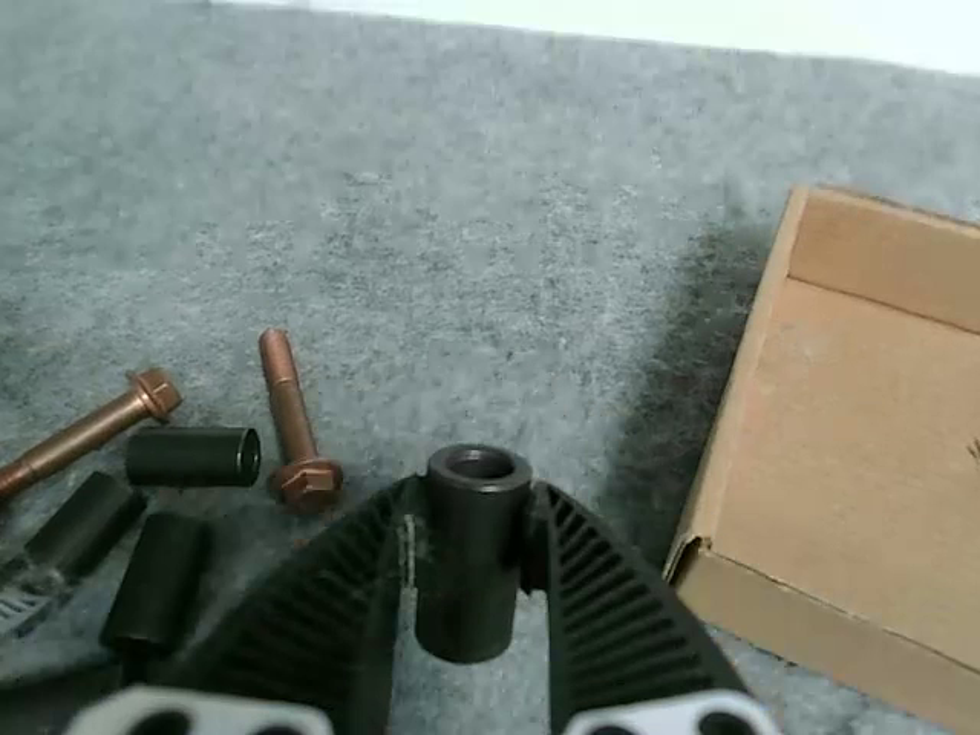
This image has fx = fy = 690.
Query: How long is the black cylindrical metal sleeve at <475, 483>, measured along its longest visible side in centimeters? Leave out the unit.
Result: 3.9
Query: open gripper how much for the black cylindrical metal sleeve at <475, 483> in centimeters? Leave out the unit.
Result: 1.7
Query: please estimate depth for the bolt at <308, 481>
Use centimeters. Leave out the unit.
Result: 19.4
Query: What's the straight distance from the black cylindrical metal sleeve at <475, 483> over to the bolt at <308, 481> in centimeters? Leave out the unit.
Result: 9.2
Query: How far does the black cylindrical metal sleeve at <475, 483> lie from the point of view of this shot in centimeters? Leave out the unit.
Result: 11.8
